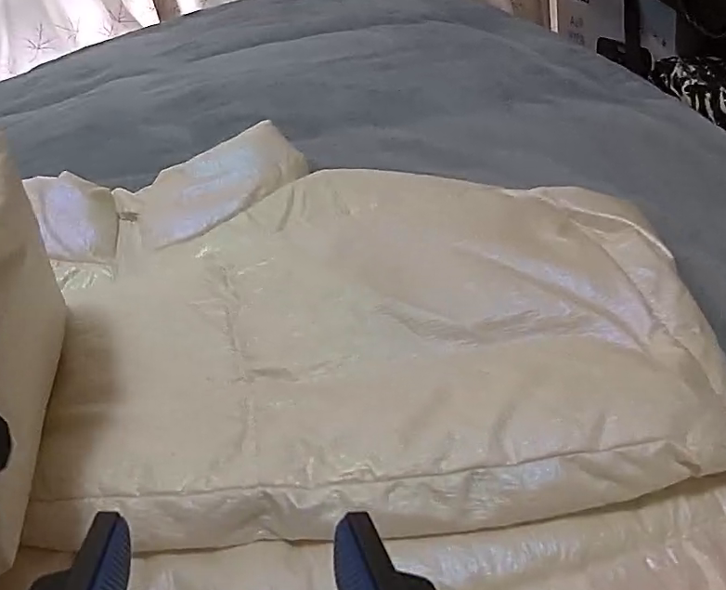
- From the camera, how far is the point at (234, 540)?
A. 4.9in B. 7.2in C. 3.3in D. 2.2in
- B
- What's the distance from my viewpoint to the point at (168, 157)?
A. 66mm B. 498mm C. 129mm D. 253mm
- B
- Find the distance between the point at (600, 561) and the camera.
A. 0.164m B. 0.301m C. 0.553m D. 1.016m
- A
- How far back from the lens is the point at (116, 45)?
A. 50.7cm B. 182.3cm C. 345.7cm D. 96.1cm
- D
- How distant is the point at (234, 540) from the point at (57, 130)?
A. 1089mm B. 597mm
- B
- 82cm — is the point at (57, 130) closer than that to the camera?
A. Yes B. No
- A
